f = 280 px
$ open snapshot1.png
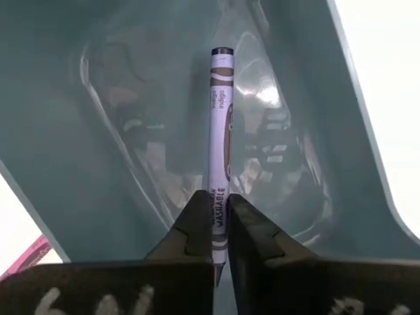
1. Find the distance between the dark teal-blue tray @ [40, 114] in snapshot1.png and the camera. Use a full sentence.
The distance between the lens and the dark teal-blue tray @ [40, 114] in snapshot1.png is 9.1 centimeters.
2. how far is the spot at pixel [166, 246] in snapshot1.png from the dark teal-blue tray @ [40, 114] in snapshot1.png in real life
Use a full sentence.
As the crow flies, the dark teal-blue tray @ [40, 114] in snapshot1.png to the spot at pixel [166, 246] in snapshot1.png is 6.5 centimeters.
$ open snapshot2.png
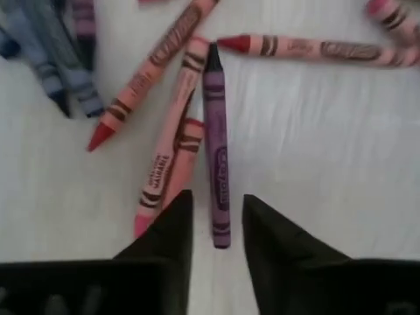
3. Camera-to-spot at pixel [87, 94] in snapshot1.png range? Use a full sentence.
The spot at pixel [87, 94] in snapshot1.png is at a depth of 11.8 centimeters.
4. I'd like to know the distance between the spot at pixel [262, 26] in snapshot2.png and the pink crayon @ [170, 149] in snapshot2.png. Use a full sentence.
The actual distance between the spot at pixel [262, 26] in snapshot2.png and the pink crayon @ [170, 149] in snapshot2.png is close to 6.9 centimeters.
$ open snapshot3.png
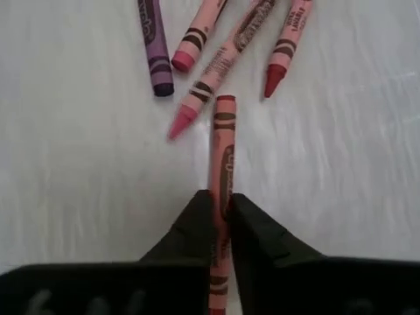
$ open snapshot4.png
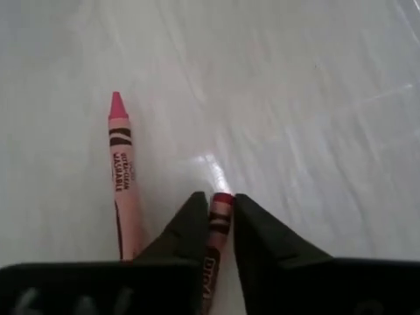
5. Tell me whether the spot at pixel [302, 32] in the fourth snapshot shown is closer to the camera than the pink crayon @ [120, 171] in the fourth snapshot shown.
no
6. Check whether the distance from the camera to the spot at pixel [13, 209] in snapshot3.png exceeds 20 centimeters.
no
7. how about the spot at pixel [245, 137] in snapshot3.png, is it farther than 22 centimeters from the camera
no
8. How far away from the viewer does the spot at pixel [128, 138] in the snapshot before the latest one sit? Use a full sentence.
The spot at pixel [128, 138] in the snapshot before the latest one sits 9.8 centimeters from the camera.
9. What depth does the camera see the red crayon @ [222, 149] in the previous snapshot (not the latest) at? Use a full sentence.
The distance from the camera to the red crayon @ [222, 149] in the previous snapshot (not the latest) is 10.2 centimeters.
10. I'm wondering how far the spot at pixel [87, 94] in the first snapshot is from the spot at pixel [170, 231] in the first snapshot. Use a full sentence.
Measured in 3D, the distance from the spot at pixel [170, 231] in the first snapshot to the spot at pixel [87, 94] in the first snapshot is 7.8 centimeters.
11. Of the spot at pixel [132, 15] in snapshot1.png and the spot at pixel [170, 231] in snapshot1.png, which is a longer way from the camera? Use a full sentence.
Of the spot at pixel [132, 15] in snapshot1.png and the spot at pixel [170, 231] in snapshot1.png, the camera is farther from the spot at pixel [132, 15] in snapshot1.png.
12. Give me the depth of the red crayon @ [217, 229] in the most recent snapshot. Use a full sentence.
The scene depth at the red crayon @ [217, 229] in the most recent snapshot is 9.4 centimeters.
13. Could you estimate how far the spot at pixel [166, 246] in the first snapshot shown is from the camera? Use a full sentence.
The spot at pixel [166, 246] in the first snapshot shown has a depth from the camera of 6.3 centimeters.
